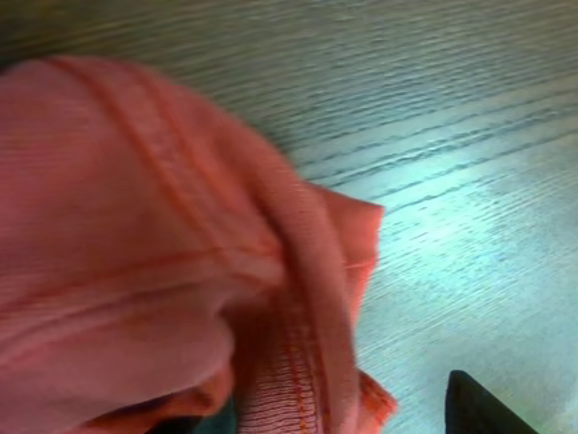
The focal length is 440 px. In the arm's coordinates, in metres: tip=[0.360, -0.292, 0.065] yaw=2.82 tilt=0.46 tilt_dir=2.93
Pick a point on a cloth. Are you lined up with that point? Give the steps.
Cloth: at (142, 269)
Spot straight below the gripper: (338, 394)
Gap right in the picture: about -0.034 m
Gap up in the picture: about 0.034 m
Picture right, in the arm's axes = (cos(yaw), sin(yaw)) = (cos(2.82), sin(2.82)) = (-0.949, 0.316)
Picture up, in the arm's axes = (-sin(yaw), cos(yaw)) = (-0.316, -0.949)
Move = gap right * picture right + gap up * picture up = -0.034 * (-0.949, 0.316) + 0.034 * (-0.316, -0.949) = (0.022, -0.043) m
New position = tip + move = (0.360, -0.292) + (0.022, -0.043) = (0.382, -0.335) m
Distance to move = sqrt(0.022^2 + (-0.043)^2) = 0.048 m
Lined up (within 0.02 m)? 0.048 >= 0.02, so no
